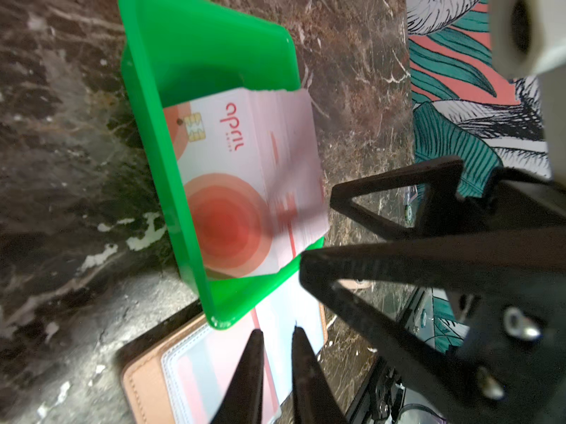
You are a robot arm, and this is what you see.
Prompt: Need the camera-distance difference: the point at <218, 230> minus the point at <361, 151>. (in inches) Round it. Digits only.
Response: -8

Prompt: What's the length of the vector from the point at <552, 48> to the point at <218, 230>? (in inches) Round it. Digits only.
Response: 5

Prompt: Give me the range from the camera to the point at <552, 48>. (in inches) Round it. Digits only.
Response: 3

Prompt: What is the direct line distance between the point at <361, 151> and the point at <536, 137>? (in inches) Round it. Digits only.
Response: 15

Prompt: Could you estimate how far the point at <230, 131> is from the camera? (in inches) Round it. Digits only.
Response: 4

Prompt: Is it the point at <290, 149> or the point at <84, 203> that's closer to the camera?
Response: point at <84, 203>

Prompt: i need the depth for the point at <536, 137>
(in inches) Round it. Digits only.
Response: 17

